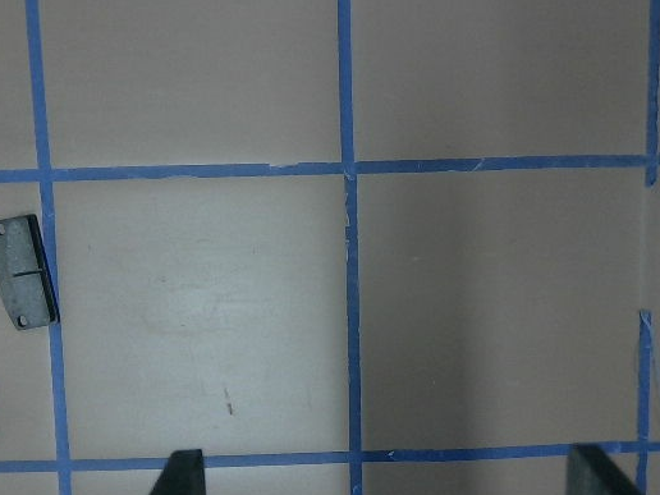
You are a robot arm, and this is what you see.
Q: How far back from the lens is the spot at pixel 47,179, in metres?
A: 0.470 metres
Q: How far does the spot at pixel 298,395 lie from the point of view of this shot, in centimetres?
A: 48.9 centimetres
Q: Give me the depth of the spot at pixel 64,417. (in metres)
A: 0.489 metres
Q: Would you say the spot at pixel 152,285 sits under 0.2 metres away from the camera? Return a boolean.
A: false
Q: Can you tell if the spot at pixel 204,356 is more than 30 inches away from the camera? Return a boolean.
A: false
